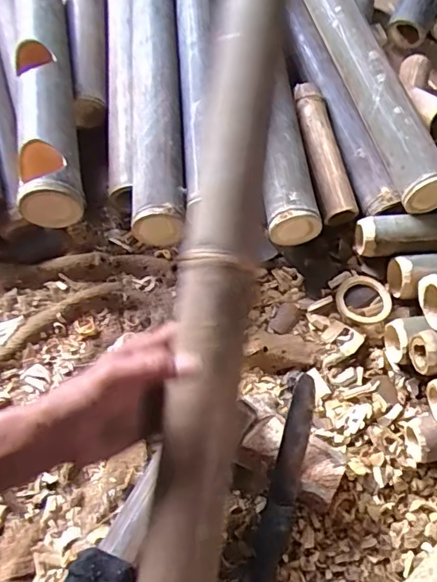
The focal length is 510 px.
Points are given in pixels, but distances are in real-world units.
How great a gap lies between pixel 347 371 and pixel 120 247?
0.383 m

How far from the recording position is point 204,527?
398 millimetres

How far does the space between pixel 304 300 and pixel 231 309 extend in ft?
1.186

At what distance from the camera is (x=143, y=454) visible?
65.8 centimetres

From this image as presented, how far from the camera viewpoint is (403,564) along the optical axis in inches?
23.86

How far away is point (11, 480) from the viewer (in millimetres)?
404

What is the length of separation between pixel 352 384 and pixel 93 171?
0.539 metres

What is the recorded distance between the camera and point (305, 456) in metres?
0.606

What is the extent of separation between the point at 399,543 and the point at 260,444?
21.5 cm

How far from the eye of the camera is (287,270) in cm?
77.0

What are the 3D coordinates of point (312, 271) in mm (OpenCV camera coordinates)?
(143, -29, 767)

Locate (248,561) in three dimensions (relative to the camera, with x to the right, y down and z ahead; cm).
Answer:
(3.6, 32.4, 60.5)

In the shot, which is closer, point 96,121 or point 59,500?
point 59,500

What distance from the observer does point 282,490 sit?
1.969ft

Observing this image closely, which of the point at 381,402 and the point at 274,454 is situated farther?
the point at 381,402

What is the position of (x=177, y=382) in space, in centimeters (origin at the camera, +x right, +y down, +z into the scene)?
(-3.0, 6.9, 38.3)

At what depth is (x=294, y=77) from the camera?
812 millimetres

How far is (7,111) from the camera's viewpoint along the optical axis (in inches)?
32.29

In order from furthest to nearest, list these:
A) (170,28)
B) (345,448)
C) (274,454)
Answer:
1. (170,28)
2. (345,448)
3. (274,454)

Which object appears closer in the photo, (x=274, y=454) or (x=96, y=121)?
(x=274, y=454)

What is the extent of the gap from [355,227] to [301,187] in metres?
0.132

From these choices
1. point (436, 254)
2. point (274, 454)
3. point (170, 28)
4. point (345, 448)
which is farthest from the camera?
point (170, 28)

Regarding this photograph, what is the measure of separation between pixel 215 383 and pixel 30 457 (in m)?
0.151
